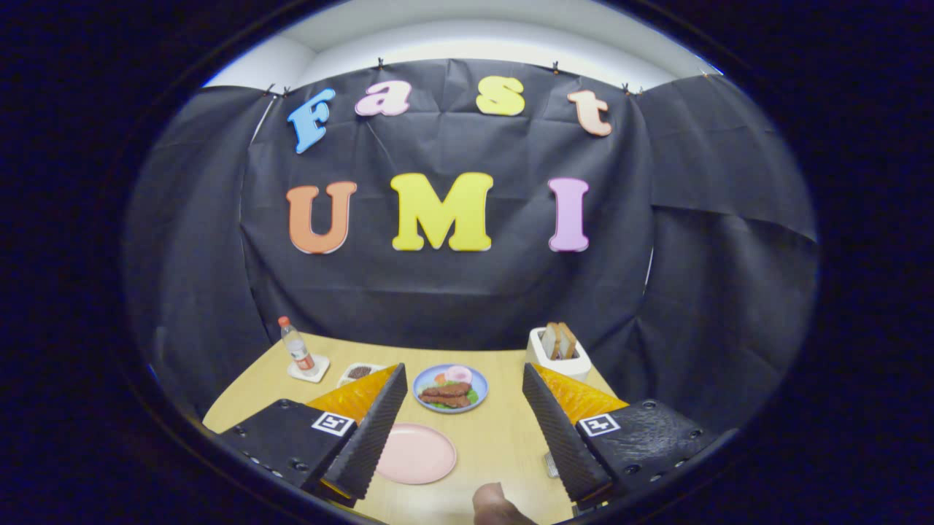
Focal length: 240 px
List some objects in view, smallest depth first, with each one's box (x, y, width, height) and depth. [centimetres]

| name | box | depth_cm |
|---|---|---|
| clear bottle | [278, 316, 36, 60] | 46.6 |
| grilled meat | [422, 382, 49, 15] | 53.2 |
| bread slice | [558, 322, 18, 37] | 53.5 |
| bread slice | [541, 322, 19, 37] | 56.4 |
| white coaster | [287, 354, 43, 29] | 57.3 |
| blue plate | [412, 364, 77, 49] | 59.5 |
| orange letter U | [286, 182, 71, 72] | 74.0 |
| yellow letter M | [390, 172, 103, 79] | 79.3 |
| purple letter I | [548, 178, 41, 74] | 83.4 |

